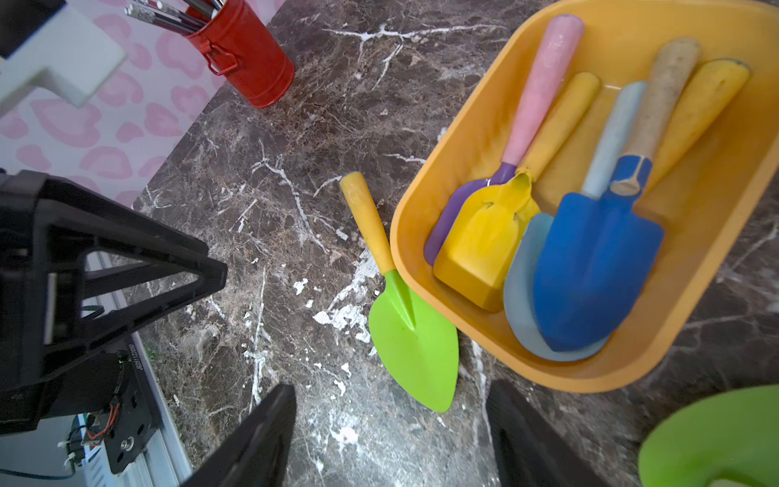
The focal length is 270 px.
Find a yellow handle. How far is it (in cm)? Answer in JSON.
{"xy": [353, 181], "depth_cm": 26.7}
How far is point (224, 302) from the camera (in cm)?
33.6
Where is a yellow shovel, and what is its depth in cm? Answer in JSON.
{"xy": [499, 210], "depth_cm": 21.2}
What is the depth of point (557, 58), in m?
0.201
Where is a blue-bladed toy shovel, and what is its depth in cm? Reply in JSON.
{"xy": [596, 261], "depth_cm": 17.3}
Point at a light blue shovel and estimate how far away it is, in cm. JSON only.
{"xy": [517, 288], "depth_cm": 17.7}
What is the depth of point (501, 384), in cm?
8.8
